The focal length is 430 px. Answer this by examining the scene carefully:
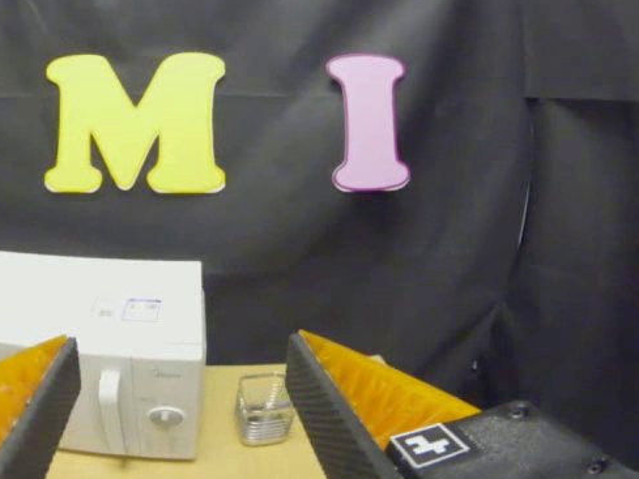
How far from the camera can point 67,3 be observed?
569mm

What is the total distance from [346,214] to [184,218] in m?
0.335

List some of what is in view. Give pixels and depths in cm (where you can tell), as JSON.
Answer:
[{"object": "small clear glass container", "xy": [263, 411]}, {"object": "microwave oven", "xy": [64, 302], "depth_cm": 47.1}]

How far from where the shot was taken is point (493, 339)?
1100 millimetres

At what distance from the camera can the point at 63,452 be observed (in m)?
0.454

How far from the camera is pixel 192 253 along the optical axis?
0.812 m

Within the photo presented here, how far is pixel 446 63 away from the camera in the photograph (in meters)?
0.834

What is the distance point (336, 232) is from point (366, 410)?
0.779m

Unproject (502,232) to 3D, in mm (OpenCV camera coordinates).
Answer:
(478, -1, 999)

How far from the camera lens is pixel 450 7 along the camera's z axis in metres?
0.790

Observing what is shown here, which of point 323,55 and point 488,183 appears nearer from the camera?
point 323,55

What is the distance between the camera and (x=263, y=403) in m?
0.618

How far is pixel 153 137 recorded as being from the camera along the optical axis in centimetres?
72.2

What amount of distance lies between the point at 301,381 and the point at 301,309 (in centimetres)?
79.1

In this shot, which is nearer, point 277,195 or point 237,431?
point 237,431

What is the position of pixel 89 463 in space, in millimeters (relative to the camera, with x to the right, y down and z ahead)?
(-280, 385, 451)

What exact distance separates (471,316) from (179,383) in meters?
0.853

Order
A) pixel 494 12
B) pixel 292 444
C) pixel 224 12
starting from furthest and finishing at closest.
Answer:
pixel 494 12 → pixel 224 12 → pixel 292 444
